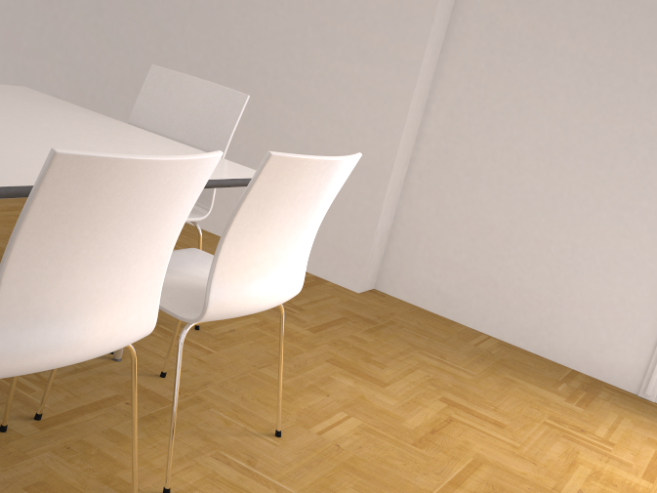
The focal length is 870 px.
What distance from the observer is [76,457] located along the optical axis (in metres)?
2.29

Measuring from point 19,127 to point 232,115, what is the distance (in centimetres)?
86

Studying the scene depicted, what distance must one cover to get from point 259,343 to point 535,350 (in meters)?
1.51

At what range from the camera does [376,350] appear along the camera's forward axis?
12.1 feet

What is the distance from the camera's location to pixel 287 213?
7.31ft

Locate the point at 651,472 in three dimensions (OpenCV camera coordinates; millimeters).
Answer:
(1188, 833, 3153)

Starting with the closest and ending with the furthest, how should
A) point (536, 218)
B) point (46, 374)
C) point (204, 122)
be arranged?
point (46, 374) → point (204, 122) → point (536, 218)

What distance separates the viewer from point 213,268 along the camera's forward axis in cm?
213

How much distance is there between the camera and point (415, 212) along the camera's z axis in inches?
175

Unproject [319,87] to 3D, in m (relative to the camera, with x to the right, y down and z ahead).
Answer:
(-0.04, -0.81, 4.45)

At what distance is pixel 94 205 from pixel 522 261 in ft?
9.72

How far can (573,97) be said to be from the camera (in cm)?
402

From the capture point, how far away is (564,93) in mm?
4034

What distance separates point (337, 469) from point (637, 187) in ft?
6.98

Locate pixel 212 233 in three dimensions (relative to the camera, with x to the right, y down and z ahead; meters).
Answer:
(-0.65, -0.07, 4.85)

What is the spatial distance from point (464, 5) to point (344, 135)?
33.8 inches

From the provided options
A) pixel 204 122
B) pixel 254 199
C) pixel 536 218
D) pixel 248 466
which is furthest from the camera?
pixel 536 218

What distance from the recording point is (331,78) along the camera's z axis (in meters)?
4.41

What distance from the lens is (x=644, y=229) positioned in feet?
12.8

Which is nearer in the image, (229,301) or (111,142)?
(229,301)

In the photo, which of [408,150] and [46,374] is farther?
[408,150]

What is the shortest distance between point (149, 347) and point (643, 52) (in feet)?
8.18

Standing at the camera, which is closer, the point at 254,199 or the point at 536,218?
the point at 254,199
